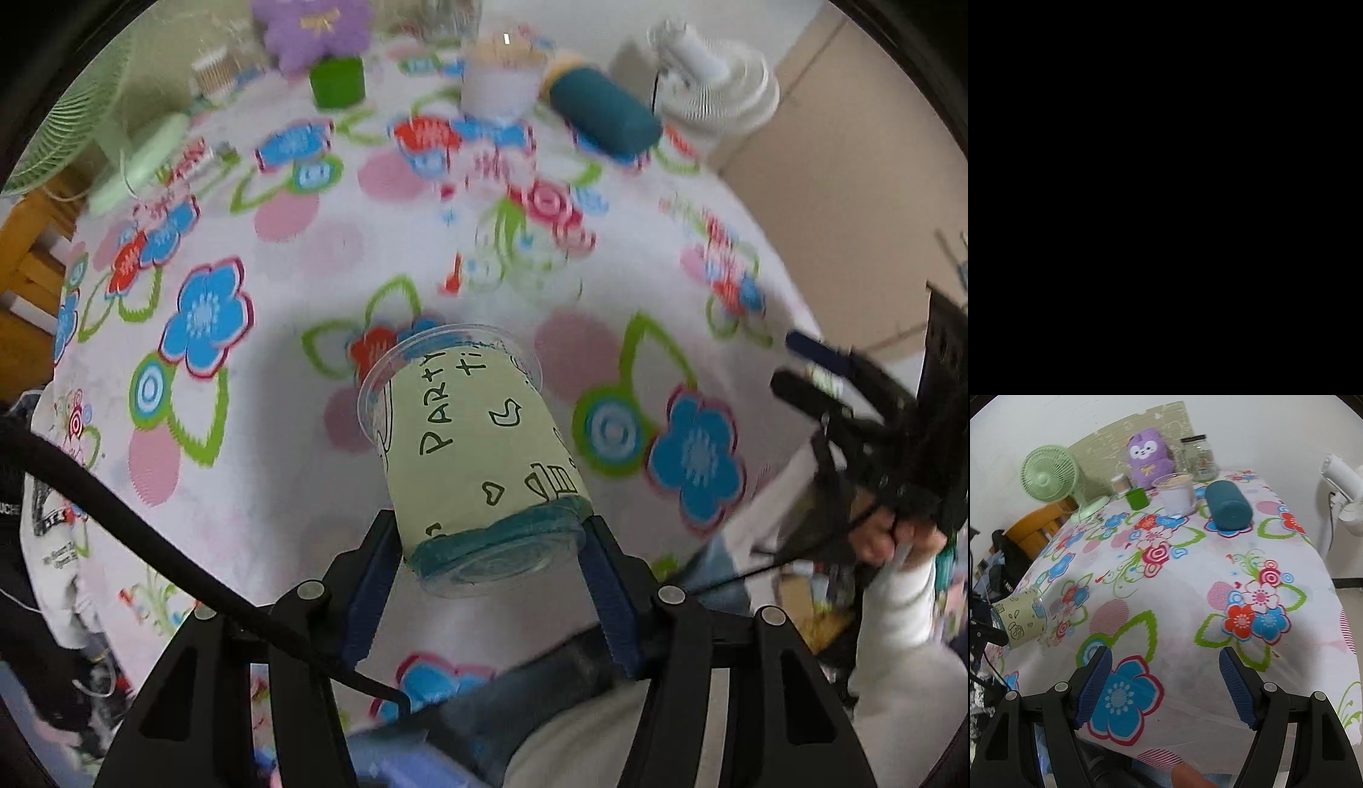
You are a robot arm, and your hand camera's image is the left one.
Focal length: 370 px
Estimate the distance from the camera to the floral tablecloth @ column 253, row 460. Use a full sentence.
From the viewpoint of this photo, the floral tablecloth @ column 253, row 460 is 7.3 inches away.
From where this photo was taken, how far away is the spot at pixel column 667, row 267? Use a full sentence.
The range from the camera to the spot at pixel column 667, row 267 is 9.4 inches.
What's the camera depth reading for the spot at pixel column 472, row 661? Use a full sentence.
The spot at pixel column 472, row 661 lies at roughly 7.0 inches from the camera.
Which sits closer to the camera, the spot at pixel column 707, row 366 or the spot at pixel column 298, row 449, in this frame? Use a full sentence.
Depth-wise, of the spot at pixel column 707, row 366 and the spot at pixel column 298, row 449, the nearer is the spot at pixel column 298, row 449.
